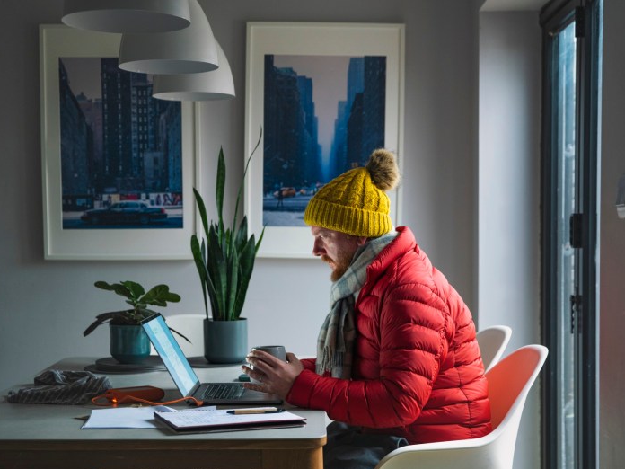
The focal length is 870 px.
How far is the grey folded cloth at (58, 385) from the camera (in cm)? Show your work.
Opposite edges: (9, 390), (105, 392)
Real size parallel to the image plane ≈ 24.9 cm
Size in the image = √((105 − 9)² + (392 − 390)²) = 96 px
Distance = focal length × real size ÷ size in the image = 870 × 24.9 ÷ 96 = 225.7 cm
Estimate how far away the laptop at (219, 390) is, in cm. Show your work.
Opposite edges: (151, 316), (273, 404)
Real size parallel to the image plane ≈ 39.8 cm
Size in the image = √((273 − 151)² + (404 − 316)²) = 150 px
Distance = focal length × real size ÷ size in the image = 870 × 39.8 ÷ 150 = 230.8 cm
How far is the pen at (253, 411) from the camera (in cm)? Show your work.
Opposite edges: (227, 412), (285, 410)
Real size parallel to the image plane ≈ 13.5 cm
Size in the image = √((285 − 227)² + (412 − 410)²) = 58 px
Distance = focal length × real size ÷ size in the image = 870 × 13.5 ÷ 58 = 202.5 cm
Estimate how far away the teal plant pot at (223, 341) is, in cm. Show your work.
Opposite edges: (225, 320), (225, 364)
Real size parallel to the image plane ≈ 14.4 cm
Size in the image = 364 − 320 = 44 px
Distance = focal length × real size ÷ size in the image = 870 × 14.4 ÷ 44 = 284.7 cm
